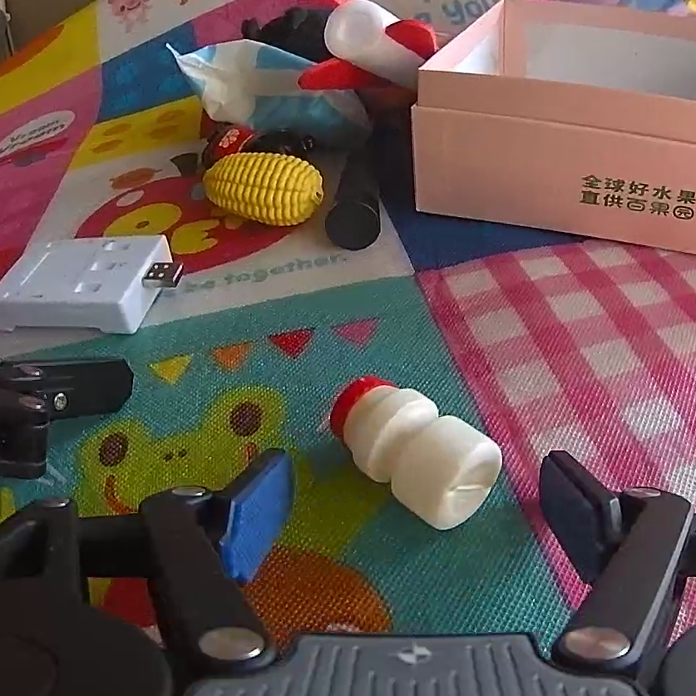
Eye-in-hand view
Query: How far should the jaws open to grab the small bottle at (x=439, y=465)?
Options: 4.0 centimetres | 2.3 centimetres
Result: 2.3 centimetres
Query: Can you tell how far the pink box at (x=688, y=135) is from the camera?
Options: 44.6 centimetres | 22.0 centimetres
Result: 22.0 centimetres
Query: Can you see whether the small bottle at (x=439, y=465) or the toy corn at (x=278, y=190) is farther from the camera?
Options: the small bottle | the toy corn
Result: the toy corn
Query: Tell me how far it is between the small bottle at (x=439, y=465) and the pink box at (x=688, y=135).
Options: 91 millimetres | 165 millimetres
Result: 165 millimetres
